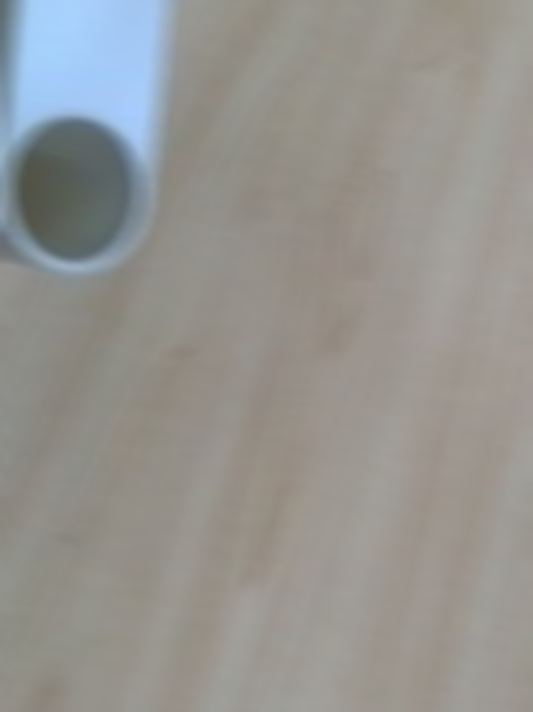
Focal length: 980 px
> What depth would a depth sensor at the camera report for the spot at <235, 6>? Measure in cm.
Around 26.4 cm.
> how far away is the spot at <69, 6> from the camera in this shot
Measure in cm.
Around 12.7 cm.
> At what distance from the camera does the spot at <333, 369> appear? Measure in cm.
Around 30.2 cm.
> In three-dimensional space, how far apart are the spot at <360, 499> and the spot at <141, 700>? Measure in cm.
Around 9.1 cm.
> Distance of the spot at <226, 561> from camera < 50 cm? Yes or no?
Yes.
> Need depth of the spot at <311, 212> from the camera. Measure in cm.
Around 28.9 cm.
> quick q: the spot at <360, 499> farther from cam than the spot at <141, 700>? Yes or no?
Yes.
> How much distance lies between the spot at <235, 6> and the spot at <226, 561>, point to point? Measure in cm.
Around 15.6 cm.
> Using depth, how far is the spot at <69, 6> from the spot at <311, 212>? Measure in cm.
Around 16.6 cm.
